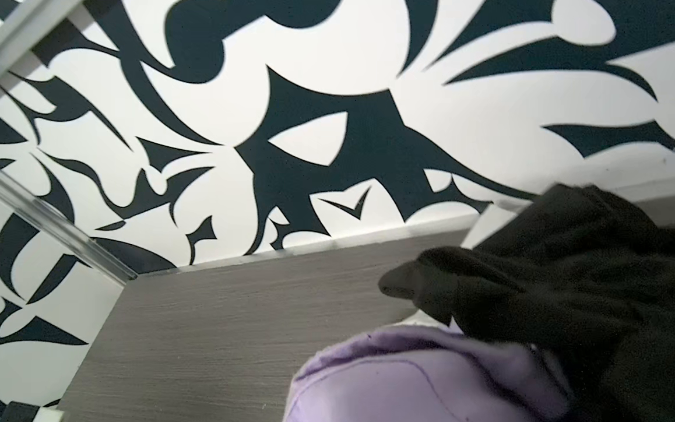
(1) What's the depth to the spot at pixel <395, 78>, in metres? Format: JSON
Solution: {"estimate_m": 0.405}
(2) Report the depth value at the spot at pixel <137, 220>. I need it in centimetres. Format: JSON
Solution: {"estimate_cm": 70.9}
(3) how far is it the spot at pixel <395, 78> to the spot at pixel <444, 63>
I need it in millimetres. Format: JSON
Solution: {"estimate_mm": 50}
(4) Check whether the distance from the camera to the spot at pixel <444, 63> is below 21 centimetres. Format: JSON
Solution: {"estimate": false}
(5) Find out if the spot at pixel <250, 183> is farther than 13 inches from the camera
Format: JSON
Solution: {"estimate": true}
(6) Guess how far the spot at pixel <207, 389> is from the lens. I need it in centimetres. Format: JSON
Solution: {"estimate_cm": 51.9}
